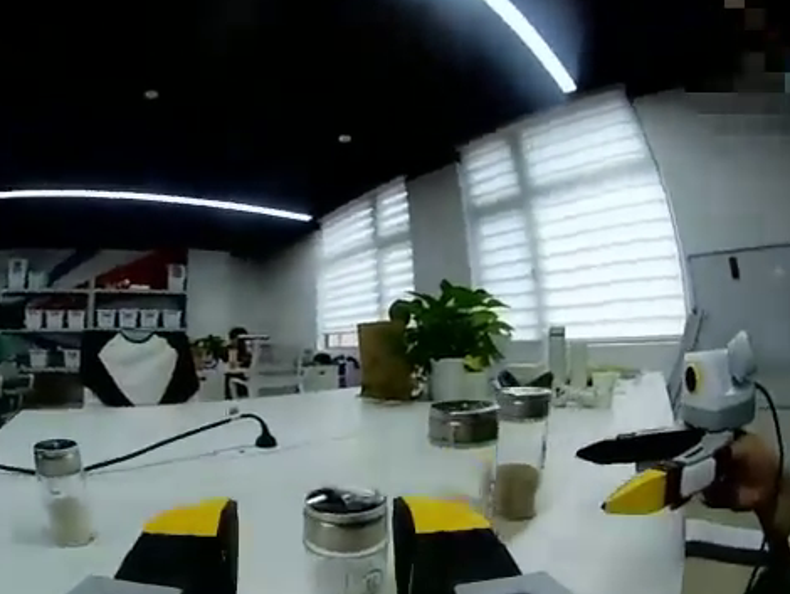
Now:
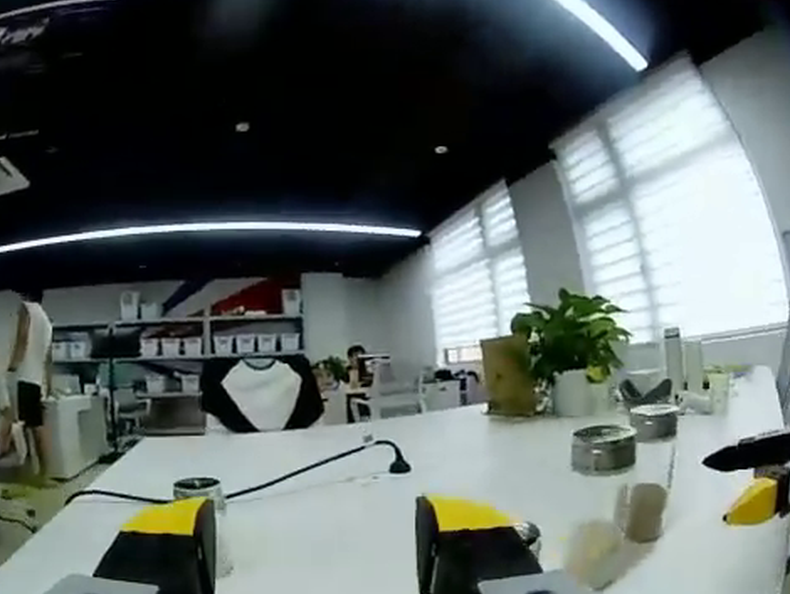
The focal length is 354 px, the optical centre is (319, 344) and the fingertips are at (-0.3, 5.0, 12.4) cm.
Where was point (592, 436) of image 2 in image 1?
[450, 409]
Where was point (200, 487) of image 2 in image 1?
[58, 447]
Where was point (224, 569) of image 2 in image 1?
[86, 536]
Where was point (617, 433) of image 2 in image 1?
[478, 407]
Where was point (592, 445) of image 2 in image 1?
[450, 417]
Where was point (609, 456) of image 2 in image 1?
[468, 429]
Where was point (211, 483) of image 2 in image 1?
[68, 444]
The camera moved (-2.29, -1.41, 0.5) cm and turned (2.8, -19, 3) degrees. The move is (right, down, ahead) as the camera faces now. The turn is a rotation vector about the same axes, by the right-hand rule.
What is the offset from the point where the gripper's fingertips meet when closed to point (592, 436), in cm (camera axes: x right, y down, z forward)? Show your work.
Match in image 1: (450, 409)
Lens distortion: too large to triangulate
Estimated depth ≈ 18.7 cm
Right of the camera ≈ 19.1 cm
Down from the camera ≈ 6.4 cm
From the fingertips = (right, down, depth) - fingertips = (19.1, 6.4, 18.7) - (-0.3, 5.0, 12.4) = (19.4, 1.4, 6.3) cm
Between the fingers? no
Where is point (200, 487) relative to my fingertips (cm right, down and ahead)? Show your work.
Match in image 1: (58, 447)
Lens distortion: too large to triangulate
Estimated depth ≈ 27.2 cm
Right of the camera ≈ -10.1 cm
Down from the camera ≈ 12.1 cm
From the fingertips = (right, down, depth) - fingertips = (-10.1, 12.1, 27.2) - (-0.3, 5.0, 12.4) = (-9.8, 7.1, 14.8) cm
Between the fingers? no
